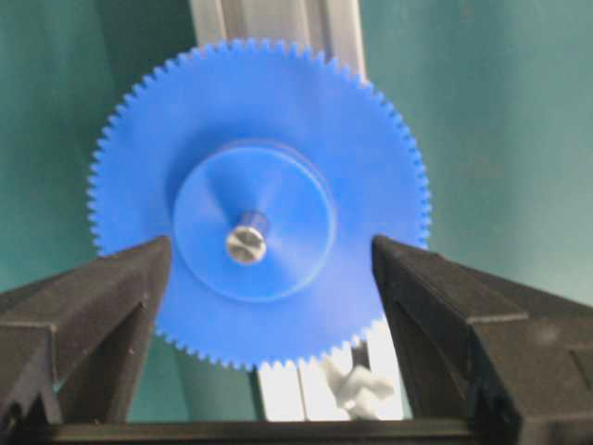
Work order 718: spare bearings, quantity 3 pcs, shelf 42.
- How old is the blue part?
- Can't tell from the photo.
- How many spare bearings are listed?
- 3 pcs
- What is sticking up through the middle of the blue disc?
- A metal shaft is sticking up through the middle of the blue disc.
- Say the depth of pixel (x=73, y=140). Answer in mm. Answer in JSON.
- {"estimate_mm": 263}
- Camera-wise, pixel (x=475, y=422) or the shaft @ (x=247, y=243), which is closer? Answer in JSON.
- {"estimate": "pixel (x=475, y=422)"}
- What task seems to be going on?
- Fitting a gear onto a shaft, or removing it.
- I'm trying to tell which is farther from the camera, the spot @ (x=306, y=121) or pixel (x=148, y=415). Answer in JSON.
- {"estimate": "pixel (x=148, y=415)"}
